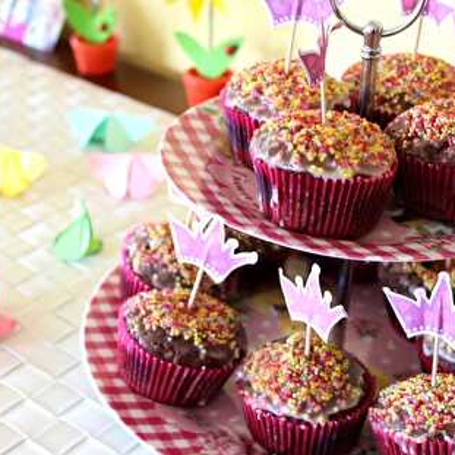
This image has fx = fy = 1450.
How far back from the lens is the spot at <435, 198> in inches? Roughly is fine. Spell it out.
Answer:
Twenty-nine inches.
I'd like to know which is nearer the camera: the upper tier plate seen at <392, 231> or the red plant pot seen at <202, 87>.
Answer:
The upper tier plate.
So how far is the pink cupcake liner seen at <322, 201> from the upper tier plate seen at <392, 231> in inches? Roughly is fine. Spell it out.
Answer:
Two inches.
Which is closest to the camera between the spot at <5, 5> and the cupcake seen at <444, 430>?
Answer:
The cupcake seen at <444, 430>.
what depth is the purple cupcake liner seen at <307, 432> at
[inches] Roughly is fine. Spell it out.
Answer:
Twenty-nine inches.
